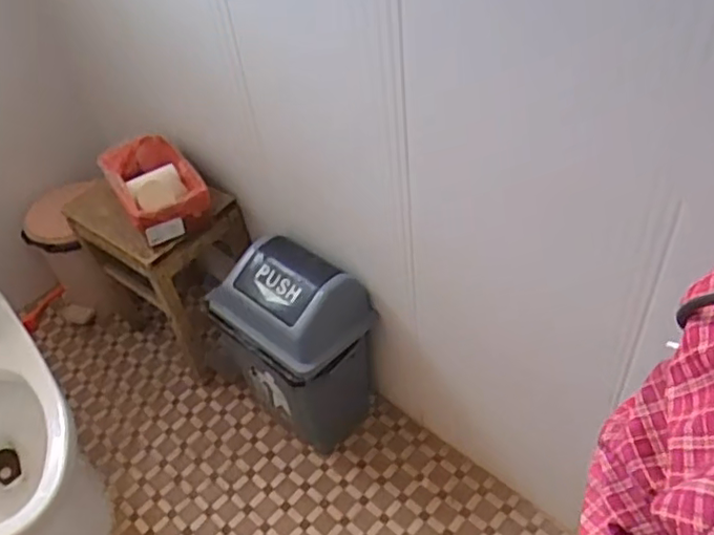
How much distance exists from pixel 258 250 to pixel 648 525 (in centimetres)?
116.2

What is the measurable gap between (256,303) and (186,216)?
0.967 feet

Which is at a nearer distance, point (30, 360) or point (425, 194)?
point (425, 194)

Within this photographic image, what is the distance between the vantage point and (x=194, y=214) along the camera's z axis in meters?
1.486

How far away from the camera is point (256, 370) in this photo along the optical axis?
1.476 meters

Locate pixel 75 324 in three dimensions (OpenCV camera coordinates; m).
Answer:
(-0.887, 0.180, 2.017)

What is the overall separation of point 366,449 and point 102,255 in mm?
822

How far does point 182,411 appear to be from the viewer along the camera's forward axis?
1.710 meters

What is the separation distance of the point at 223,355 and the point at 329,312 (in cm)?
66.9

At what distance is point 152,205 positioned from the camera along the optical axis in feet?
4.755

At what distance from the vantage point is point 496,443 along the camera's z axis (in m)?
1.349

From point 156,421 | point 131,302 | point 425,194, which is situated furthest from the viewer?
point 131,302

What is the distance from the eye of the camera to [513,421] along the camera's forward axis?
125.1 cm

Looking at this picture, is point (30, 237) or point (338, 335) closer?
point (338, 335)

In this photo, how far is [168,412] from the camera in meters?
1.712

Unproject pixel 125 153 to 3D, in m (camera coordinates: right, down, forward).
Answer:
(-0.620, -0.305, 1.714)

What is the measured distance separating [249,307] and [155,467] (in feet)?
1.820

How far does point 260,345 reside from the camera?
1.324 m

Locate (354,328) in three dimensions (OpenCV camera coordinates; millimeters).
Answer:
(-6, 130, 1361)

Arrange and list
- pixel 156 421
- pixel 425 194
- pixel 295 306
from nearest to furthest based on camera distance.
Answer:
pixel 425 194, pixel 295 306, pixel 156 421

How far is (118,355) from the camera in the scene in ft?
6.238

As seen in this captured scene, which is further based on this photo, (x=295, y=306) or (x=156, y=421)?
(x=156, y=421)

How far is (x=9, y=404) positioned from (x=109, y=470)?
32.4 centimetres
